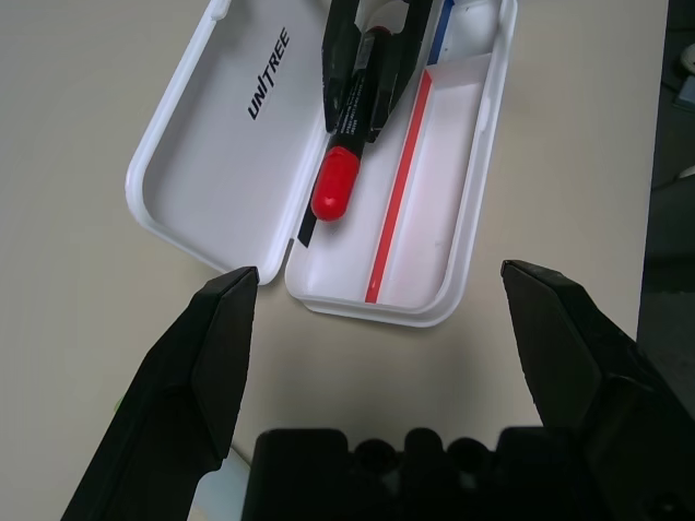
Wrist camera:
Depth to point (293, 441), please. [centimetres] 6.6 centimetres
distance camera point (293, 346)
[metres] 0.206 metres
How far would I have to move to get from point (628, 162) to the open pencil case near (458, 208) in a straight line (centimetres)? 9.1 centimetres
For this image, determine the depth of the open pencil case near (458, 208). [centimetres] 22.1 centimetres
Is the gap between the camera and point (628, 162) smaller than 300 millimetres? Yes
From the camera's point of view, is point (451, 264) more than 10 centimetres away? Yes
